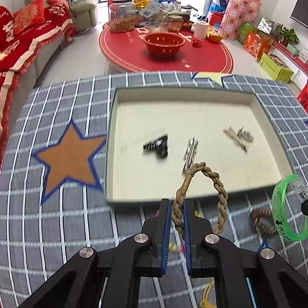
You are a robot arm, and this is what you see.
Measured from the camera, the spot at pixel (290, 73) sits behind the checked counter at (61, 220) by one thousand one hundred eighteen millimetres.
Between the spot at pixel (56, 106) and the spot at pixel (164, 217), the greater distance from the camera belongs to the spot at pixel (56, 106).
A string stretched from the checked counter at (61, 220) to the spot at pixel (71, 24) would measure two thousand one hundred seventy-eight millimetres.
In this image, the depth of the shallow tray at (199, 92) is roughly three hundred twenty-five millimetres.
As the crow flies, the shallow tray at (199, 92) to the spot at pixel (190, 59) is four hundred fifty-four millimetres.
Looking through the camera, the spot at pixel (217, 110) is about three hundred twenty-eight millimetres away.
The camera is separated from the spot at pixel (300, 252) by one hundred seventy-nine millimetres.
